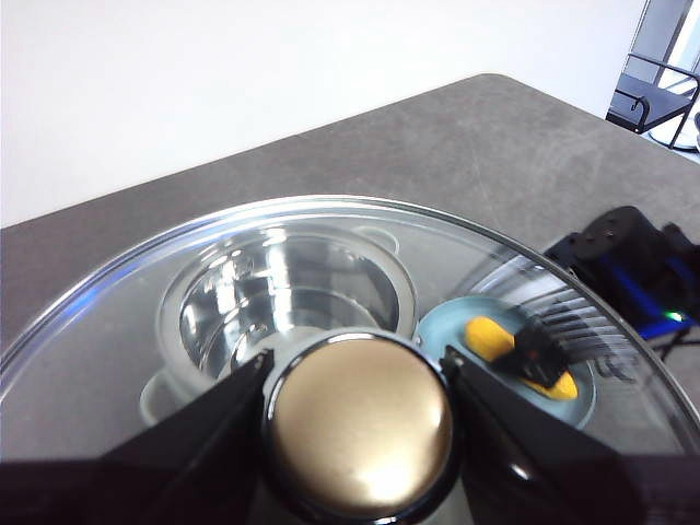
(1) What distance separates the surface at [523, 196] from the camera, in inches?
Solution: Maybe 32 in.
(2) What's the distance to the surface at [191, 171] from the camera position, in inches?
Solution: The camera is 34 in from the surface at [191, 171].
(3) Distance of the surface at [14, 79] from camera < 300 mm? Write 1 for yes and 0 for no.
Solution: 0
